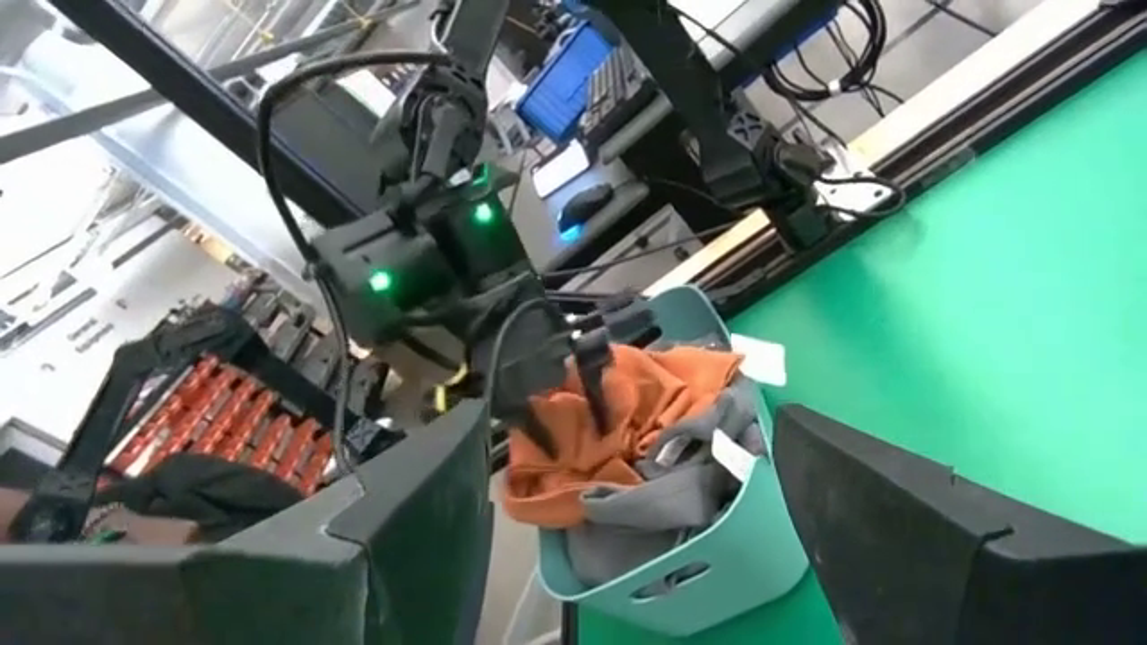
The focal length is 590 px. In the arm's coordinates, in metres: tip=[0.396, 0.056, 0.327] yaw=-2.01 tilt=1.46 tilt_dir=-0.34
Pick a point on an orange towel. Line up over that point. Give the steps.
Orange towel: pixel (664, 386)
Spot straight below the gripper: below the picture
Offset right in the picture ≈ -0.087 m
Offset up in the picture ≈ 0.285 m
Picture right, in the arm's axes = (cos(yaw), sin(yaw)) = (cos(-2.01), sin(-2.01)) = (-0.425, -0.905)
Picture up, in the arm's axes = (-sin(yaw), cos(yaw)) = (0.905, -0.425)
Move = offset right × picture right + offset up × picture up = -0.087 × (-0.425, -0.905) + 0.285 × (0.905, -0.425) = (0.295, -0.042) m
Target = tip + move = (0.396, 0.056) + (0.295, -0.042) = (0.691, 0.014) m
Length of the move = √(0.295² + (-0.042)²) = 0.298 m
Already lined up (within 0.02 m)? 0.298 ≥ 0.02, so no
